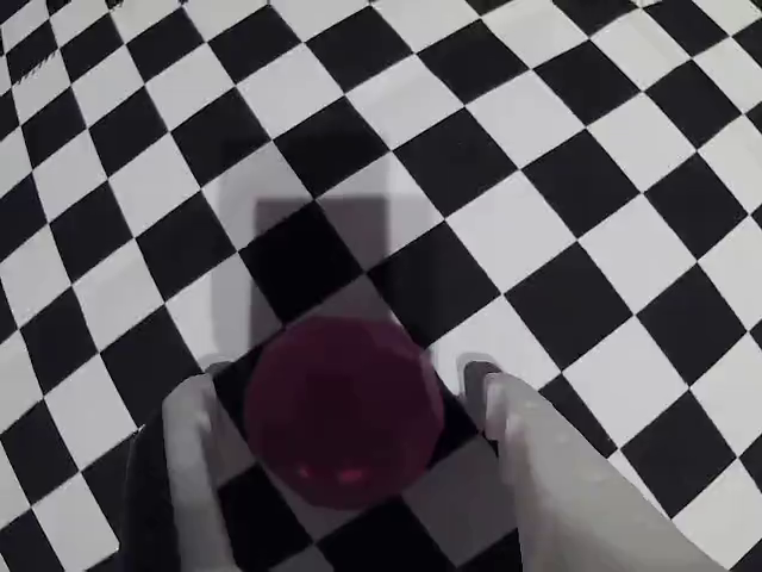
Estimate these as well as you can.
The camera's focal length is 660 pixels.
the pink ball physical width	0.032 m.
